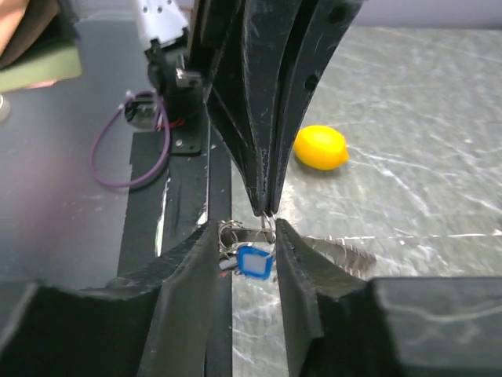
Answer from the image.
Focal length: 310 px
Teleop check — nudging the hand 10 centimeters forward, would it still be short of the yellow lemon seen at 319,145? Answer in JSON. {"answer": true}
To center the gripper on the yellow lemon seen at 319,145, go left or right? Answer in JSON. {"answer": "right"}
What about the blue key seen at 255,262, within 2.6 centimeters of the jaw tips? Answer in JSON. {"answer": false}
